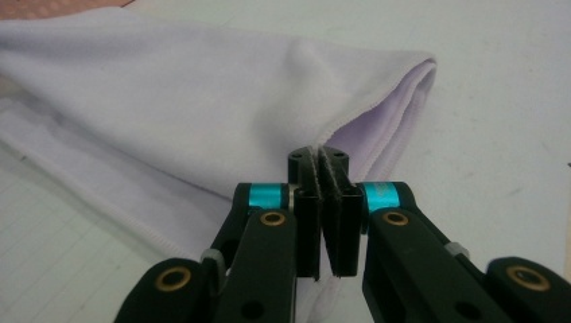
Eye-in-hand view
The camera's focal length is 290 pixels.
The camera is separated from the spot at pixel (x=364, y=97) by 17.6 centimetres.
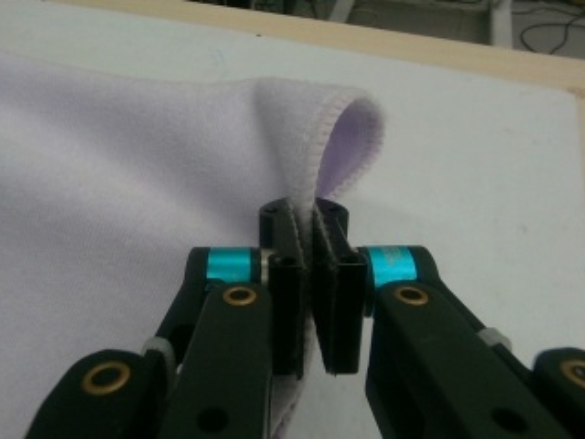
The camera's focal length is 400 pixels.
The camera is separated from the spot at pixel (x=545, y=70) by 27.8 centimetres.
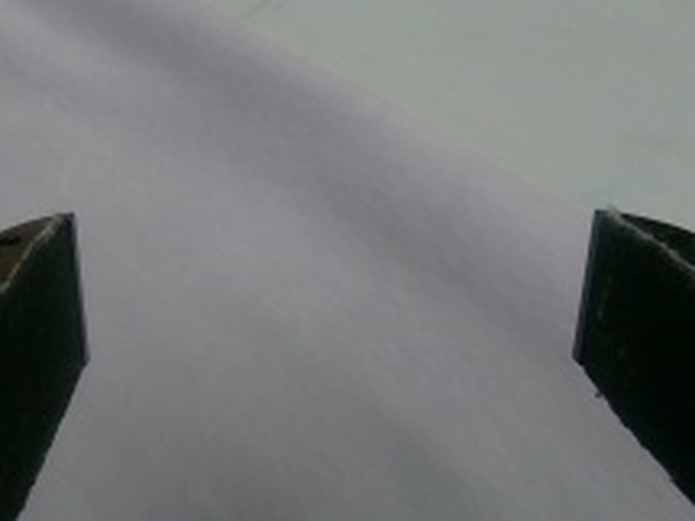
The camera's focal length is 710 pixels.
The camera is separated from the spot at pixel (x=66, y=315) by 9.7 centimetres.
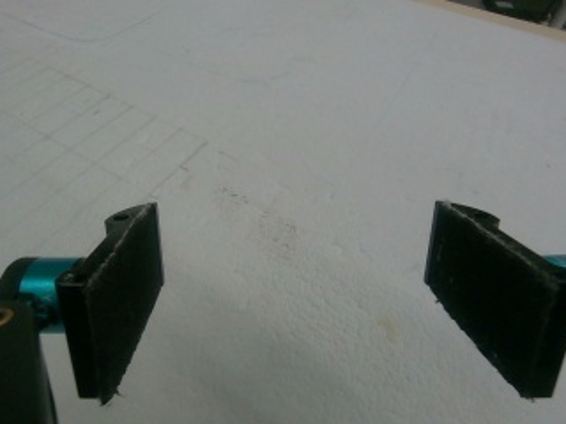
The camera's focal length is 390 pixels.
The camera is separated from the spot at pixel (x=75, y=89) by 23.7 centimetres.
